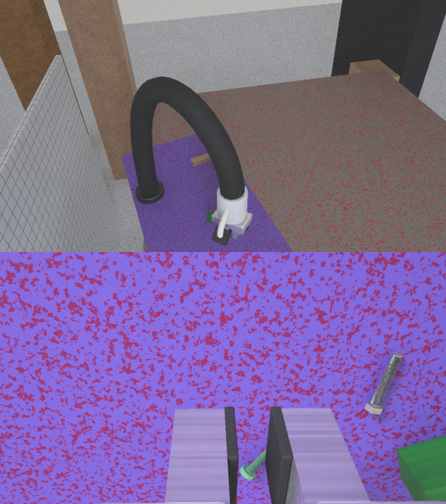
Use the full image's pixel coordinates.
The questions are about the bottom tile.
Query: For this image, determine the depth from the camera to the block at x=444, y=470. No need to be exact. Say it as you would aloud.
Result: Sixteen centimetres.
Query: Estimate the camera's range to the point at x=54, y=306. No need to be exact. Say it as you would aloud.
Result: Thirteen centimetres.
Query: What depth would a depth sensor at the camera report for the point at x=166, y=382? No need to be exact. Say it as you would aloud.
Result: Fifteen centimetres.
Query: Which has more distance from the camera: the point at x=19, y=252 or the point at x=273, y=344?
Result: The point at x=273, y=344.
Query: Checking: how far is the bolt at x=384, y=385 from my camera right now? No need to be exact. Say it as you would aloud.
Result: Fifteen centimetres.
